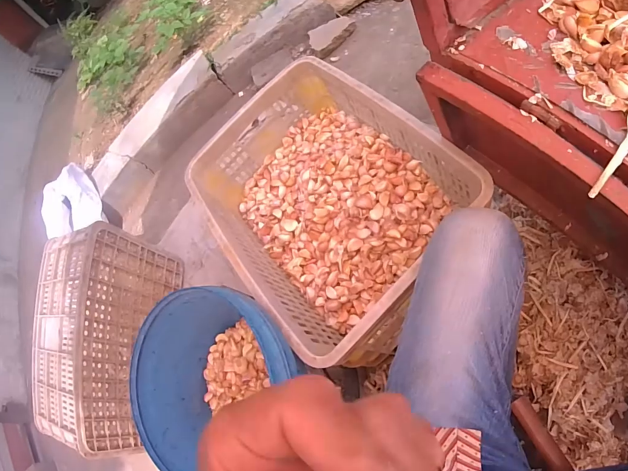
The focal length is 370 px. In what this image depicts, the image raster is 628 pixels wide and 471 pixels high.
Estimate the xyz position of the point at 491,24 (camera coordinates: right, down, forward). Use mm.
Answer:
(192, -273, 373)

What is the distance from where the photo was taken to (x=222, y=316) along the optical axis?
27.81 inches

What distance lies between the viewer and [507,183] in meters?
0.52

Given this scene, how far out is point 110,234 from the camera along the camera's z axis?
88.1cm

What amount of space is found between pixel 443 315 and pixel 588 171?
0.20 m

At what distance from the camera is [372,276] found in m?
0.67

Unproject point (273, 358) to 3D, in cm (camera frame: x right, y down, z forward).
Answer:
(-5.7, 15.1, 45.5)

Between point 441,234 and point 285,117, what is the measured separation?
0.60 meters

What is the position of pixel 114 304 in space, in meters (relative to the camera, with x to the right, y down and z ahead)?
(-0.543, 0.152, 0.871)

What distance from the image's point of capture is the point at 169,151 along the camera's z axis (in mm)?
1327

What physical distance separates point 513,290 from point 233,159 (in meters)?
0.68

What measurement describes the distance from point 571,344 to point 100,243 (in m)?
1.08

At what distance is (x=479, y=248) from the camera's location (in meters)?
0.36

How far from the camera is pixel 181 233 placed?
115.8cm

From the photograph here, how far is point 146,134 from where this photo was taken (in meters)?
1.29

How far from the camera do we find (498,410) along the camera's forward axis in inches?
12.89
